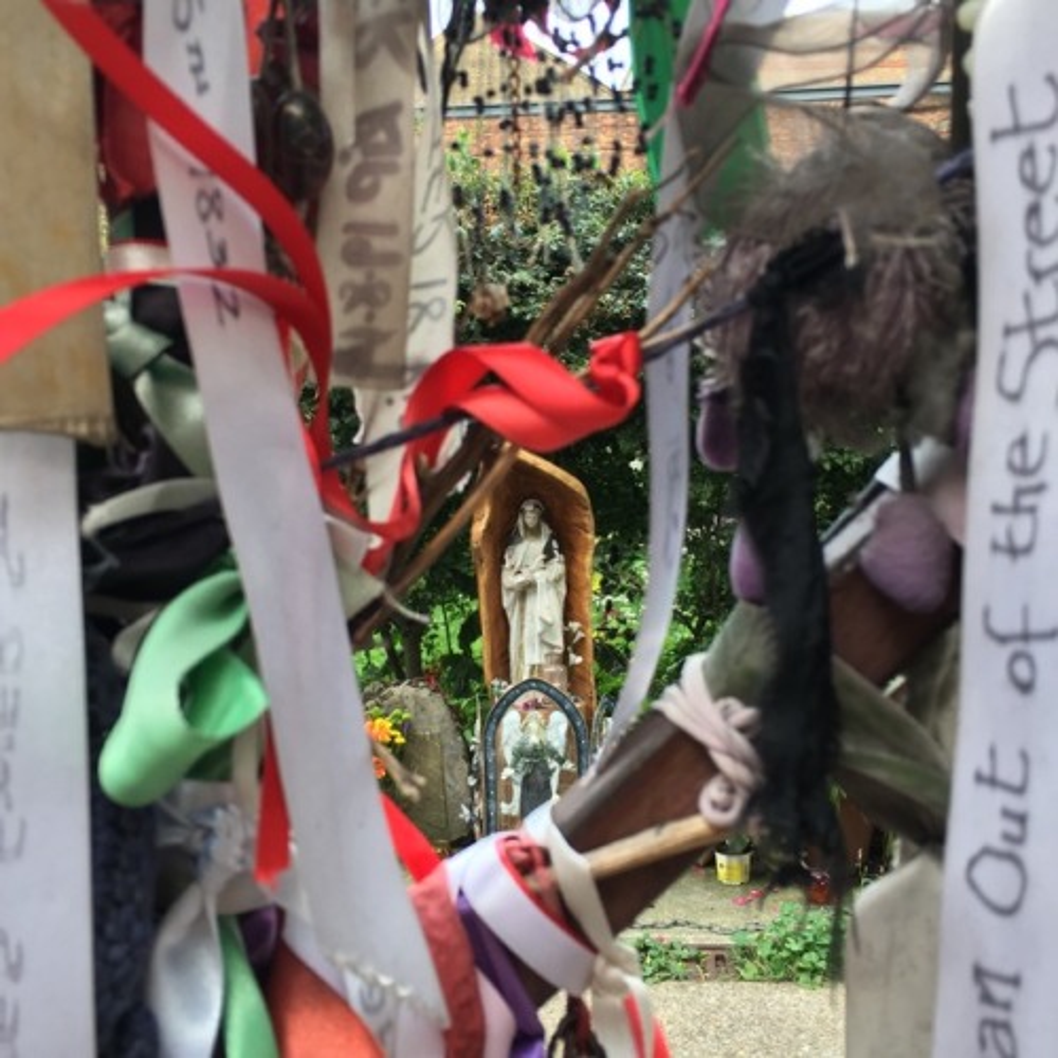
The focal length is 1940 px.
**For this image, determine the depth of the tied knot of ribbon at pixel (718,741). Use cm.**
91.3

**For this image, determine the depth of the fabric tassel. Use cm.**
88.3

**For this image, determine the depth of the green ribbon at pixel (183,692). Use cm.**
90.5

